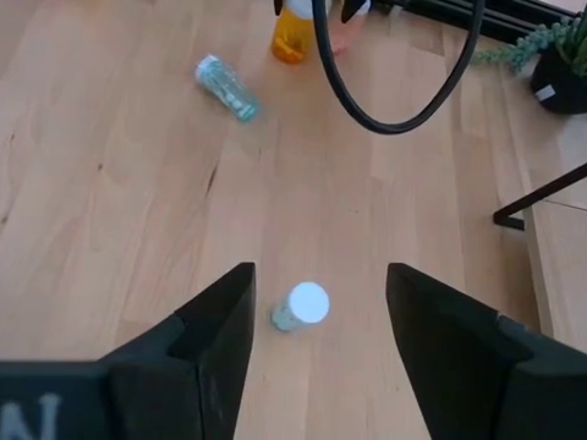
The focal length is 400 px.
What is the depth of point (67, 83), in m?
0.34
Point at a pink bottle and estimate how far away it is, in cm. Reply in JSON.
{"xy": [344, 31], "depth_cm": 40.9}
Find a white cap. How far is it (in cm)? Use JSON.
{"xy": [308, 298], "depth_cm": 25.3}
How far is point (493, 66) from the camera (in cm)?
48.7
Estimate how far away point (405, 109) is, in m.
0.42
